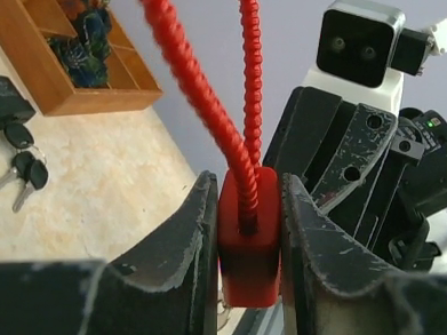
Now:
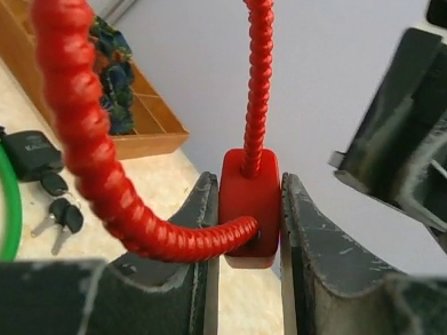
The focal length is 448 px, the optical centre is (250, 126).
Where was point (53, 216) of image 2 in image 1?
[15, 170]
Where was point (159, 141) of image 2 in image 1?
[132, 97]
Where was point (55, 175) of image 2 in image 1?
[20, 126]
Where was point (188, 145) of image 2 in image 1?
[160, 103]
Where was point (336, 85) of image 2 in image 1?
hidden
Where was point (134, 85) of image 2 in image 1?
[110, 35]
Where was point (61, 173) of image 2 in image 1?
[26, 124]
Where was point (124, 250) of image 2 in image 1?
[88, 210]
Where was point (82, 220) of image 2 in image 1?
[47, 176]
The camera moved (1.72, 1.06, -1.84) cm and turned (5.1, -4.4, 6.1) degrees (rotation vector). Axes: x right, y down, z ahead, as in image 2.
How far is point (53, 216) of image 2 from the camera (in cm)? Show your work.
Match in image 1: (15, 170)
Lens distortion: small
Corrected for the turn = (15, 170) rotated by (-5.1, 4.4, -6.1) degrees = (62, 231)
Parallax in y = 231 − 216 = 15 px
Pixels from centre = 231 − 126 = 105 px
Depth = (focal length × move down − pixels from centre × move ahead) / parallax = (448 × 1.06 − 105 × (-1.84)) / 15 = (474.88 − (-193.2)) / 15 = 668.08 / 15 = 44.5 cm
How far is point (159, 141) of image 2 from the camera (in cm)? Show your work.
Match in image 1: (132, 97)
Lens distortion: small
Corrected for the turn = (132, 97) rotated by (-5.1, 4.4, -6.1) degrees = (168, 148)
Parallax in x = 168 − 159 = 9 px, too small to triangulate
Depth ≈ 68.4 cm
